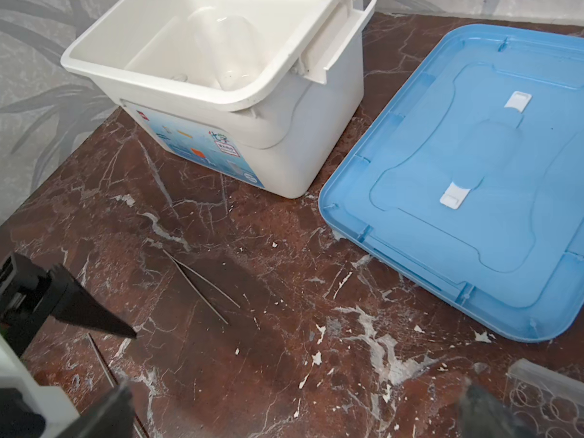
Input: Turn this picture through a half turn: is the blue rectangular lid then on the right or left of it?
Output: left
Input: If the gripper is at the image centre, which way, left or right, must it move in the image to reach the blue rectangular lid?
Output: right
